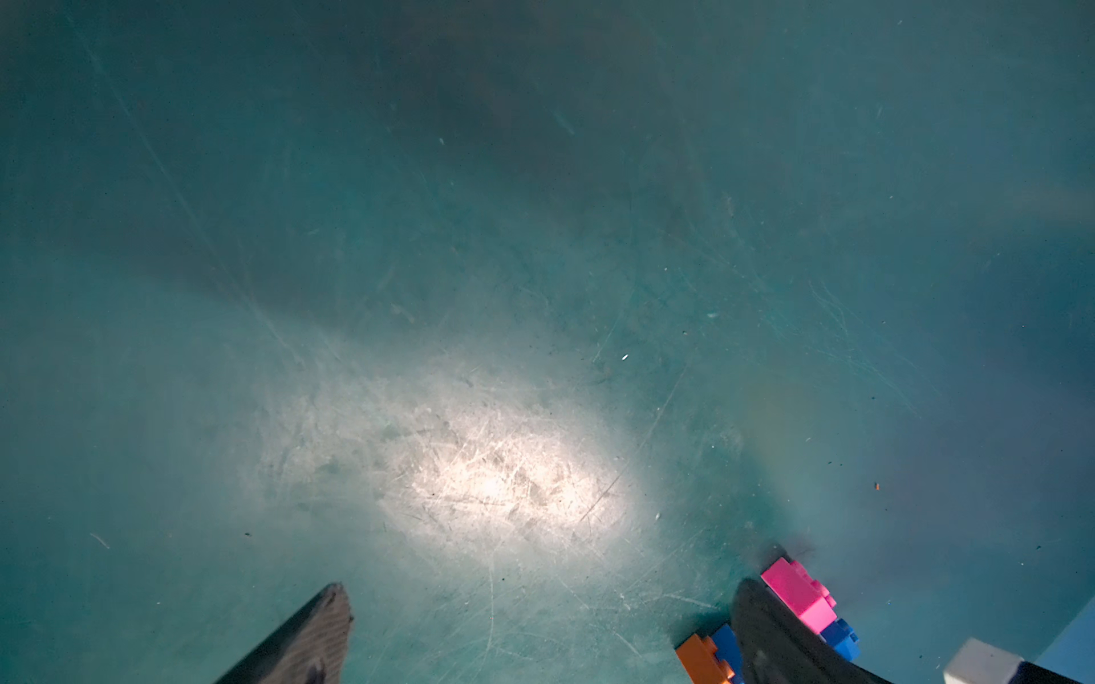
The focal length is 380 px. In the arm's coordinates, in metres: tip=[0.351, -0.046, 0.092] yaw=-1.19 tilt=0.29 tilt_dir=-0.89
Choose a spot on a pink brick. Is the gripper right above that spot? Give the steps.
Pink brick: pixel (811, 604)
Spot straight below the gripper: (492, 414)
Gap right in the image ~ 0.190 m
Gap up in the image ~ -0.142 m
Image right, in the arm's axes = (cos(yaw), sin(yaw)) = (cos(-1.19), sin(-1.19)) = (0.372, -0.928)
Image up, in the arm's axes = (-sin(yaw), cos(yaw)) = (0.928, 0.372)
Move = gap right * image right + gap up * image up = 0.190 * (0.372, -0.928) + (-0.142) * (0.928, 0.372) = (-0.061, -0.229) m
Target = tip + move = (0.351, -0.046) + (-0.061, -0.229) = (0.290, -0.275) m
Distance to move = sqrt((-0.061)**2 + (-0.229)**2) = 0.237 m
Lined up (within 0.02 m)? 0.237 >= 0.02, so no
